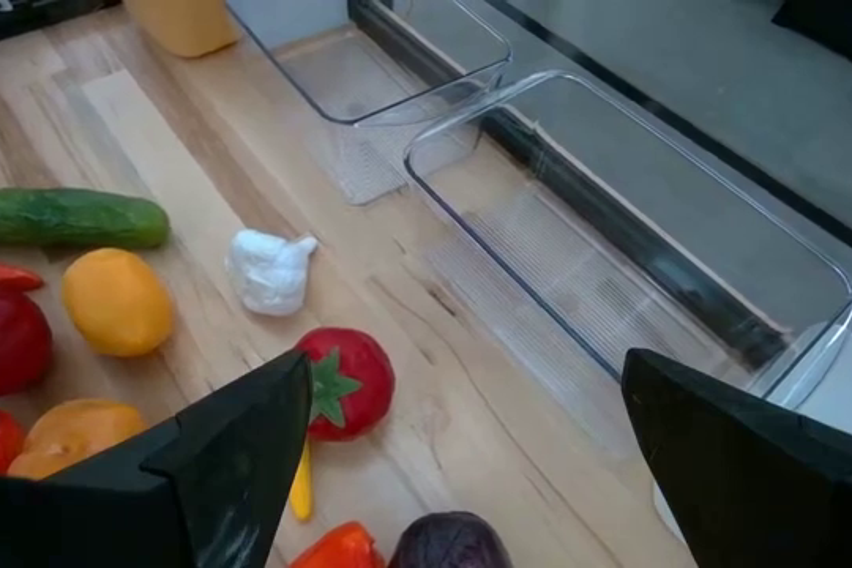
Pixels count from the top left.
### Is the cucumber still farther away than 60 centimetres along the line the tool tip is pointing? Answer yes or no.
no

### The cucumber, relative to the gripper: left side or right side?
left

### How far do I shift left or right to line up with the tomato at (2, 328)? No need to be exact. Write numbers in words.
left twenty-five centimetres

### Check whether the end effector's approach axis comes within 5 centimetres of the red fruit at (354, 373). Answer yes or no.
no

